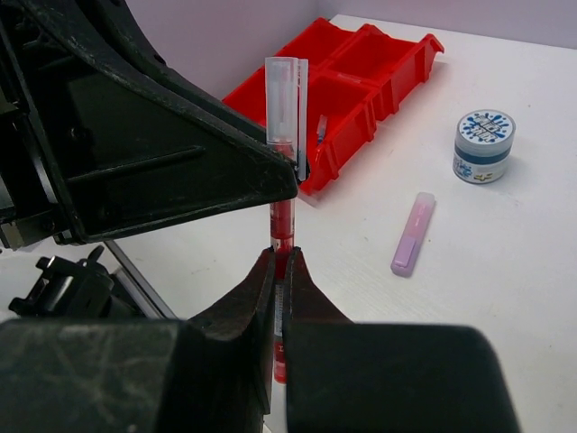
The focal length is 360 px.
Measured along its longest side, the small round blue-lidded plastic tub is about 9.0 cm.
Between the red tray and the small round blue-lidded plastic tub, the nearer to the camera turns out to be the small round blue-lidded plastic tub.
